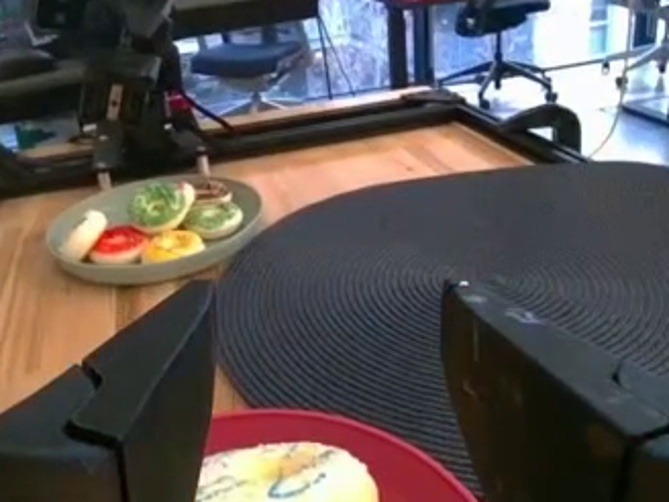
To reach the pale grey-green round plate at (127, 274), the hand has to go left.
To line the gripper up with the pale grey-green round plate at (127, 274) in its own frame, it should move 118 mm left and 176 mm down.
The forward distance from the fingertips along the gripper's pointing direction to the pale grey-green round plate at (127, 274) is 347 mm.
